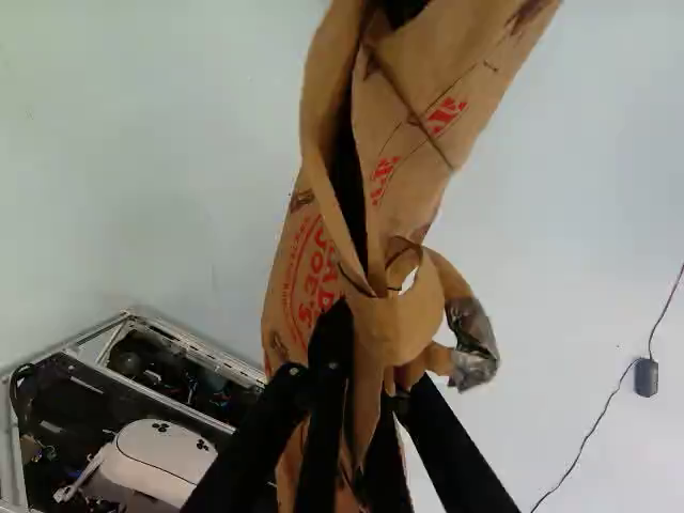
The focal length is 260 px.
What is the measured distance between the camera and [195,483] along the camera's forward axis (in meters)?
0.35

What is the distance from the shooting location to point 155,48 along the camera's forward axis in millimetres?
651

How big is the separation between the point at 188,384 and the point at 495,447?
1138 millimetres

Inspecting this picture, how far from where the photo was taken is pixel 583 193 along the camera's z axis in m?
0.98

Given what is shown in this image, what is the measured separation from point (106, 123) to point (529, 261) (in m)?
1.40

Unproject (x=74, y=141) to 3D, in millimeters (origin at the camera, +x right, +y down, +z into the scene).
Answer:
(-721, -332, 636)

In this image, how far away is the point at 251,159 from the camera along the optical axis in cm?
73.1

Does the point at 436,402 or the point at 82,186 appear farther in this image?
the point at 82,186

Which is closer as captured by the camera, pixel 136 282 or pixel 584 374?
pixel 136 282

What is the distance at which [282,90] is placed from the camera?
0.73 meters

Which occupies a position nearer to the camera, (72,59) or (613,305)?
(72,59)

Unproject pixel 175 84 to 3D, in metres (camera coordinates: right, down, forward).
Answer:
(-0.473, -0.496, 0.671)

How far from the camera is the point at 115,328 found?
23.02 inches

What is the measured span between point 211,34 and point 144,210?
0.51m

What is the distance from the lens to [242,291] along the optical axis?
2.513 feet

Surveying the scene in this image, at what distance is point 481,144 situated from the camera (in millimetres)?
867

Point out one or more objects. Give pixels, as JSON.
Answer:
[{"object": "grey shiny crumple", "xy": [475, 340]}]

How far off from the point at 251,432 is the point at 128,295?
2.761ft
